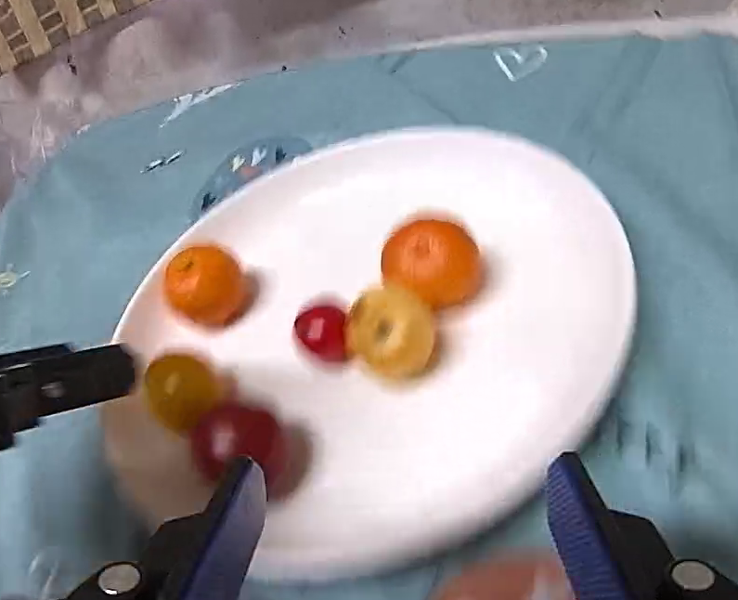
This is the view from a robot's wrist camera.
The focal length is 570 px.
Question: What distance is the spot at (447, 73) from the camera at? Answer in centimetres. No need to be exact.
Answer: About 43 centimetres

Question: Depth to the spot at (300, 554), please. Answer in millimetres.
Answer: About 174 millimetres

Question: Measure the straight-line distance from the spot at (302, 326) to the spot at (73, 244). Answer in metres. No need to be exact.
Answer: About 0.30 metres

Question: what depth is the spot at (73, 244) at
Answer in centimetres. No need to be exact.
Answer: About 44 centimetres

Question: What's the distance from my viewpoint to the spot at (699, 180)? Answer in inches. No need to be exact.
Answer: About 10 inches

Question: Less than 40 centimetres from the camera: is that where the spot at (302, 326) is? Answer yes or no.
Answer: Yes

